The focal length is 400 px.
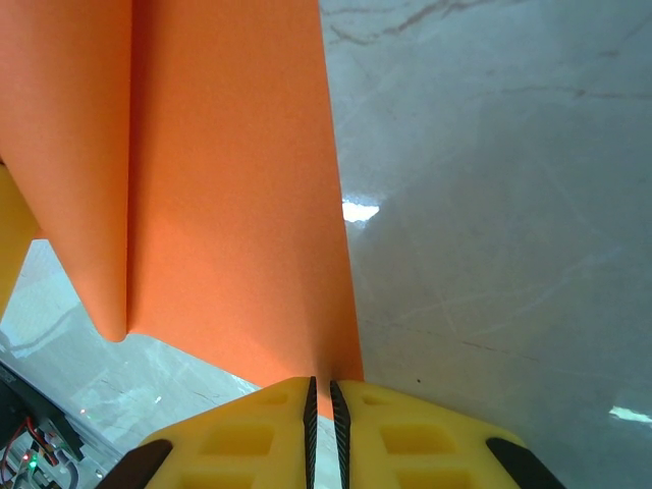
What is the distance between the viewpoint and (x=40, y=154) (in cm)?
7.7

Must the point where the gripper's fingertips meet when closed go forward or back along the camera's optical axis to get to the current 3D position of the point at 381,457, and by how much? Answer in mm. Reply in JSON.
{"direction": "back", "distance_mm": 34}

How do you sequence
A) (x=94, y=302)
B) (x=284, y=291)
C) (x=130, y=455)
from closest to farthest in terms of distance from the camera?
(x=130, y=455) → (x=284, y=291) → (x=94, y=302)

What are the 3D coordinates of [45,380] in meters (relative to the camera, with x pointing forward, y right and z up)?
(0.310, -0.216, -0.105)

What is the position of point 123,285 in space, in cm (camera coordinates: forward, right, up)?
(11.8, -5.8, -1.2)

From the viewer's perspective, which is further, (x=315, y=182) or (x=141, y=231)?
(x=141, y=231)

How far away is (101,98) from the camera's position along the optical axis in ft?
0.233

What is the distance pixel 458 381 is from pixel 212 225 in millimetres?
57

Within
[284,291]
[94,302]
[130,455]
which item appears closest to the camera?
[130,455]

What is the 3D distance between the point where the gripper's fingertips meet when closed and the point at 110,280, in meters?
0.068

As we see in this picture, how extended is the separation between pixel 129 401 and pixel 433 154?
205 mm

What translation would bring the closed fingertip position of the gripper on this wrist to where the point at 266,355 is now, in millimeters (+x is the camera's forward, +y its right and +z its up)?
(8, -15, 7)

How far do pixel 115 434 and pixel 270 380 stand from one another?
0.718 feet

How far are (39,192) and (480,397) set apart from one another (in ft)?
0.320

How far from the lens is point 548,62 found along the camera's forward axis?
4.1cm

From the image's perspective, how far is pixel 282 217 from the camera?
7.3 centimetres

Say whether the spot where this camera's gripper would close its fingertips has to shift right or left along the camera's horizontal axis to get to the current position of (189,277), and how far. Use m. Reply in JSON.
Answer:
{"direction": "left", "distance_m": 0.035}

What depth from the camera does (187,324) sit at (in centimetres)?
11.7

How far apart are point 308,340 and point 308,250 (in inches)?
0.97

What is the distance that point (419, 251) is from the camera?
0.061 meters

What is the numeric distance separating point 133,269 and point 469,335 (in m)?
0.095

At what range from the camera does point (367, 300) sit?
0.237ft

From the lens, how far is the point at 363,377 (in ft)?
0.276

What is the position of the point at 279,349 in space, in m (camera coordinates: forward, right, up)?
(0.096, -0.010, -0.025)

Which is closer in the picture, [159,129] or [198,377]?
[159,129]

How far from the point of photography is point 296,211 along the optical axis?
70 millimetres
